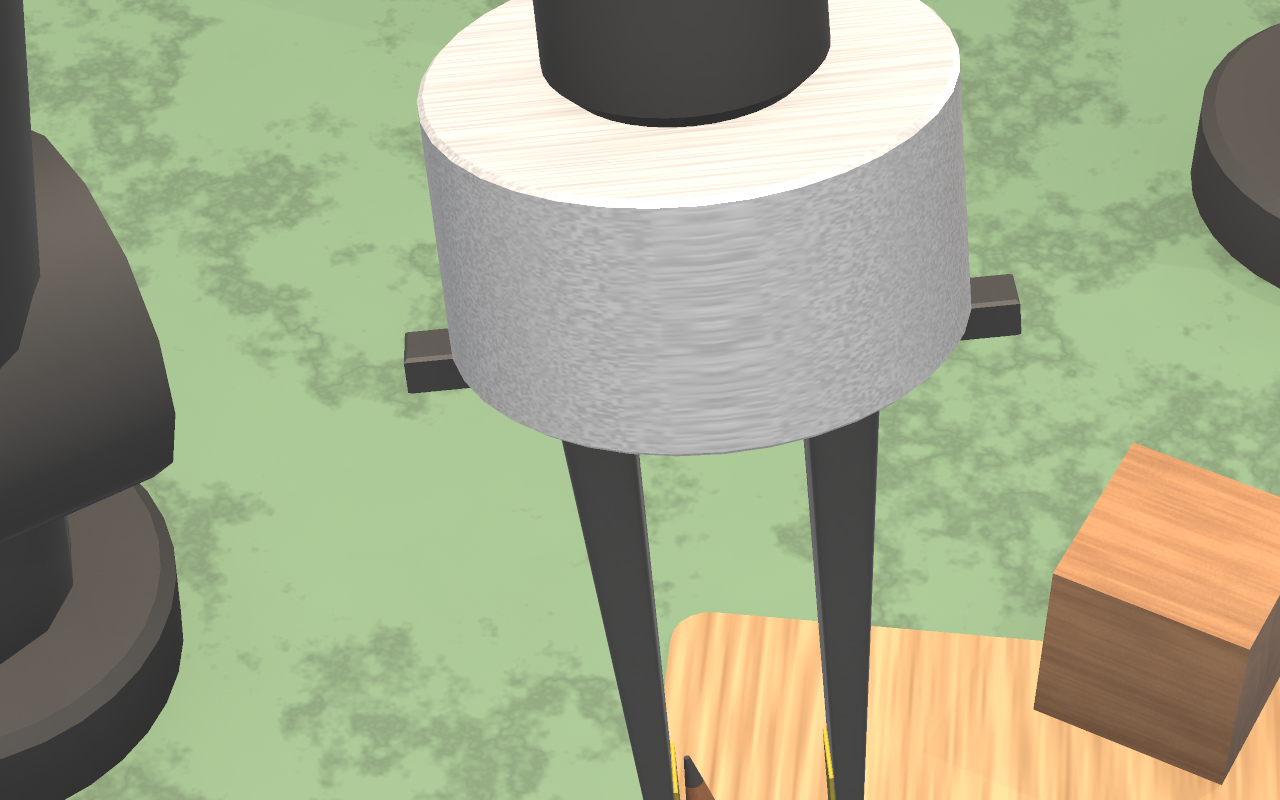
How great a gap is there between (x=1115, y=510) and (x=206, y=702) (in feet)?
0.856

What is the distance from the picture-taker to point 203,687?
1.010 meters

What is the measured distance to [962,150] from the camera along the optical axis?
0.493 meters

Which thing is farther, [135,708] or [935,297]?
[135,708]

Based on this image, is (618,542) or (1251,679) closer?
(618,542)

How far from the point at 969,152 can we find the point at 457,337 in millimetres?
696

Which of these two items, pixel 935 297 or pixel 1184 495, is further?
pixel 1184 495

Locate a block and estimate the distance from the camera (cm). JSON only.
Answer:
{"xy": [1167, 615], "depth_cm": 95.5}

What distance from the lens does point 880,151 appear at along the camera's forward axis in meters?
0.469

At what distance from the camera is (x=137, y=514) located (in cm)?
100.9

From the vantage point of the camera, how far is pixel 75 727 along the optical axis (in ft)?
3.148

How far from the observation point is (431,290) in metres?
1.128

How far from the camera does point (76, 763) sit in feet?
3.179

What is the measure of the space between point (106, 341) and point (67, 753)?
0.125 meters

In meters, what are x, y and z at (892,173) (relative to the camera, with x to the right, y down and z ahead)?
(0.034, -0.030, 0.472)

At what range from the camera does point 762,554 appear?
104.9 centimetres

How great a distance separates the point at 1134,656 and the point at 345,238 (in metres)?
0.313

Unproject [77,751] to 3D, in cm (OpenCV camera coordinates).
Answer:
(-15.3, 9.5, 96.6)
